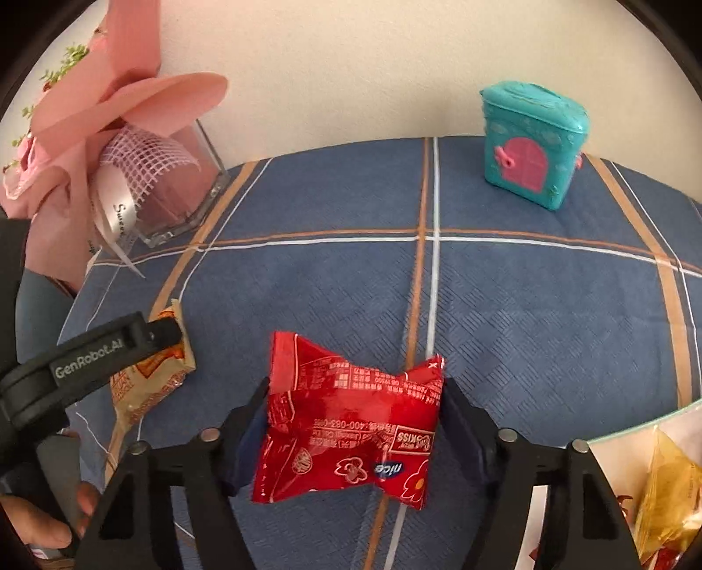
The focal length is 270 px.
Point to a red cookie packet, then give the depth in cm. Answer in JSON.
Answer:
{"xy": [351, 421], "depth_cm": 8.5}

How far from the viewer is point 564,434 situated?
0.305 feet

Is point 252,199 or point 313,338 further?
point 252,199

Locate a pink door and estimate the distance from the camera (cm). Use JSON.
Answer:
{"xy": [529, 144], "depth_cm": 13.3}

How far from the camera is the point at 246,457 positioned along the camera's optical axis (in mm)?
72

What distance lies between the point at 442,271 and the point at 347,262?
0.061m

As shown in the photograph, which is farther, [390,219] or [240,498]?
[390,219]

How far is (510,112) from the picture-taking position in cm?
12.3

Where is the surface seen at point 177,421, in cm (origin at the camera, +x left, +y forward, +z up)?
(12.5, 14.7, -7.9)

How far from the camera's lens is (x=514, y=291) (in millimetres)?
137

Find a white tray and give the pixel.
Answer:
(614,439)

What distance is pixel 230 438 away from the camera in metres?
0.072

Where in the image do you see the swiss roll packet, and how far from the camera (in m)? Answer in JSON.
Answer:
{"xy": [149, 377], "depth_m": 0.137}

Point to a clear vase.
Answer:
(193,211)

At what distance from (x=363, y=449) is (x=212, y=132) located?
39.6 centimetres

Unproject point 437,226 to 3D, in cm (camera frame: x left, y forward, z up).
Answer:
(-5.6, 17.3, 5.6)

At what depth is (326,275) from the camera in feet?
0.571

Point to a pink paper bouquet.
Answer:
(101, 132)

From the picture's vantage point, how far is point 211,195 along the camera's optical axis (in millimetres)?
287

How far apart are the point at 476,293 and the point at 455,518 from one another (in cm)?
12.1

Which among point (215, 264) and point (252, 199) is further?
point (252, 199)

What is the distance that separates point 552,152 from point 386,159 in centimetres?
15.8

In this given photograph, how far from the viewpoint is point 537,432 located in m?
0.099
